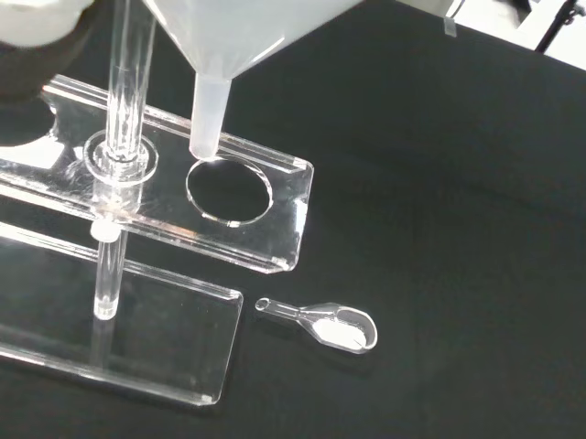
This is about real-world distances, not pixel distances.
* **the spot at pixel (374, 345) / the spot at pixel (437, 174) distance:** 250 mm.
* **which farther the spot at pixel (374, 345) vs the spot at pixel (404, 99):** The spot at pixel (404, 99).
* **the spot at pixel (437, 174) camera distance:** 643 mm.
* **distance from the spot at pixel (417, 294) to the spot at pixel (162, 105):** 313 mm.
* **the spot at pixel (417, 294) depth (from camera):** 534 mm.
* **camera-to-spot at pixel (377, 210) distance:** 579 mm.
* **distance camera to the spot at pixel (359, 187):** 591 mm.
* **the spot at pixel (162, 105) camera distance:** 565 mm.
